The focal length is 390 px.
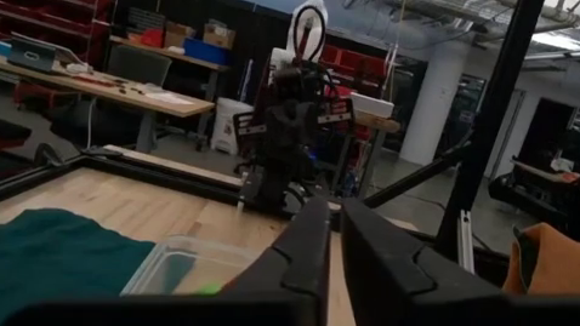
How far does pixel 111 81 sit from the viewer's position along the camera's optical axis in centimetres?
239.5

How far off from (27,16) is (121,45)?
5.124ft

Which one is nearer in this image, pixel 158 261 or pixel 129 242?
pixel 158 261

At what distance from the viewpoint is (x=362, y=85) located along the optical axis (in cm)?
360.5

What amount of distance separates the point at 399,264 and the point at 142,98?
88.99 inches

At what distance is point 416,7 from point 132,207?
5.209 m

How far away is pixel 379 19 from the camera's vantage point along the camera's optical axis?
5134 mm

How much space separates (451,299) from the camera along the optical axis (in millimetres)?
54

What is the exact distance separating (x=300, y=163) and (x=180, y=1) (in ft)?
14.563

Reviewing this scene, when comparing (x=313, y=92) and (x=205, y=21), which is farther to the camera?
(x=205, y=21)

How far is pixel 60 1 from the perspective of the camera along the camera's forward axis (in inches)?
150.99

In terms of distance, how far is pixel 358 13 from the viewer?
201.80 inches

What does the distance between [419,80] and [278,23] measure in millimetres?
2109

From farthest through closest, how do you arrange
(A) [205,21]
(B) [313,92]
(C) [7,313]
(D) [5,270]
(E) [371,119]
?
(A) [205,21]
(E) [371,119]
(B) [313,92]
(D) [5,270]
(C) [7,313]

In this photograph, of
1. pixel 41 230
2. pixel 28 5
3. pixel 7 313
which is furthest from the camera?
pixel 28 5

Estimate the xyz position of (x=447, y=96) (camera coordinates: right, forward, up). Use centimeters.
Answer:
(213.0, 523.8, 90.5)

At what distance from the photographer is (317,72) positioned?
64.8 cm

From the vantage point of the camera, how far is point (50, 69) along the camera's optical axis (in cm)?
206.8

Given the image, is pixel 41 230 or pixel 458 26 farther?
pixel 458 26

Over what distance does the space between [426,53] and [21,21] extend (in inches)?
183.63

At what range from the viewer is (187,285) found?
44.6cm

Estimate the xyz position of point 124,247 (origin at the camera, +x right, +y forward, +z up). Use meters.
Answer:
(-0.213, 0.511, -0.109)

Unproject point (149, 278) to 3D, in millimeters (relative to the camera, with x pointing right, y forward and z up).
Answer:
(-132, 376, -109)
